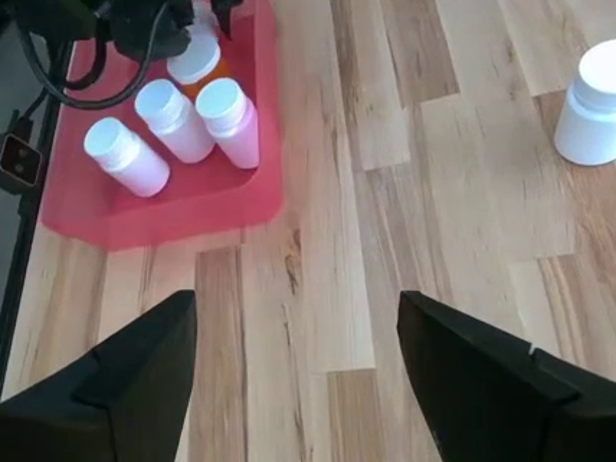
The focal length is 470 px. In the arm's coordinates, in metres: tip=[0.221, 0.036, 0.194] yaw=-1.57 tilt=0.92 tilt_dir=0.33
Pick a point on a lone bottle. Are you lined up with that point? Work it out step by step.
Lone bottle: pixel (609, 101)
Spot straight below the gripper: (415, 408)
Gap right in the image: about 0.128 m
Gap up in the image: about 0.139 m
Image right, in the arm's axes = (cos(yaw), sin(yaw)) = (cos(-1.57), sin(-1.57)) = (0.001, -1.000)
Image up, in the arm's axes = (-sin(yaw), cos(yaw)) = (1.000, 0.001)
Move = gap right * image right + gap up * image up = 0.128 * (0.001, -1.000) + 0.139 * (1.000, 0.001) = (0.139, -0.128) m
New position = tip + move = (0.221, 0.036) + (0.139, -0.128) = (0.360, -0.092) m
Distance to move = sqrt(0.139^2 + (-0.128)^2) = 0.189 m
Lined up (within 0.02 m)? 0.189 >= 0.02, so no
